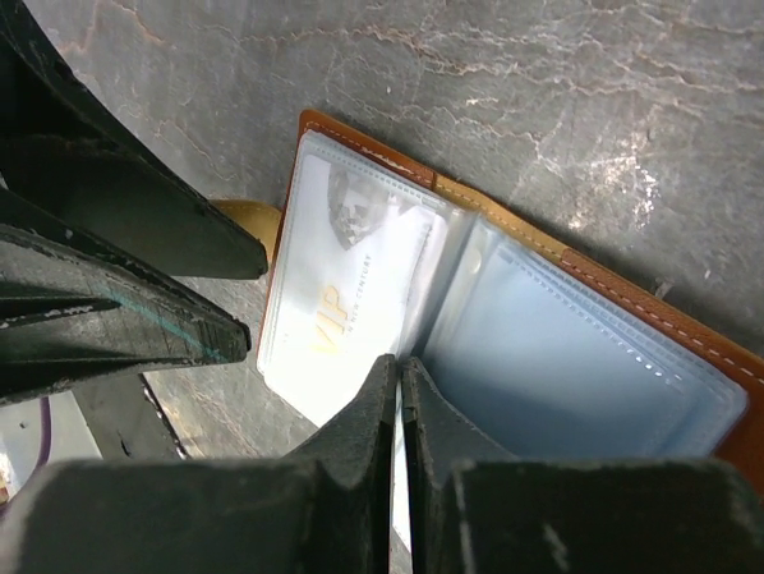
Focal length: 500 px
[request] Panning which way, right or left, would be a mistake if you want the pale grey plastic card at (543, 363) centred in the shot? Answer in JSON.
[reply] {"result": "left"}
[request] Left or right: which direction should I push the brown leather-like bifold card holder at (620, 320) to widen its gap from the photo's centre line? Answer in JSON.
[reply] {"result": "right"}
